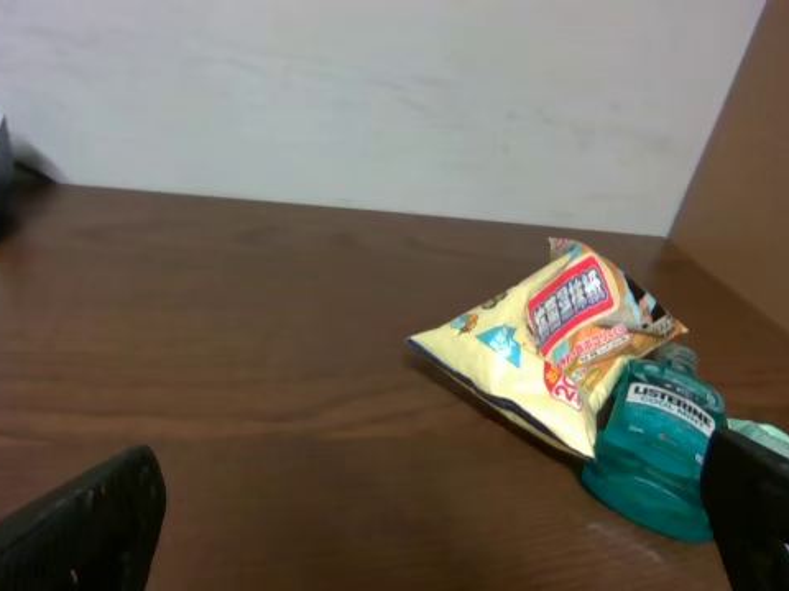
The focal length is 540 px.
Right or left: which way to slide the gripper toward the teal mouthwash bottle?
A. left B. right
B
After a 0.1 m push forward along its pointing axis, is the end effector still shy of the teal mouthwash bottle?
A. No B. Yes
B
Say how far the tool tip is from the snack bag at x=539, y=345.
A. 2.500 m B. 1.200 m C. 0.576 m D. 0.276 m
D
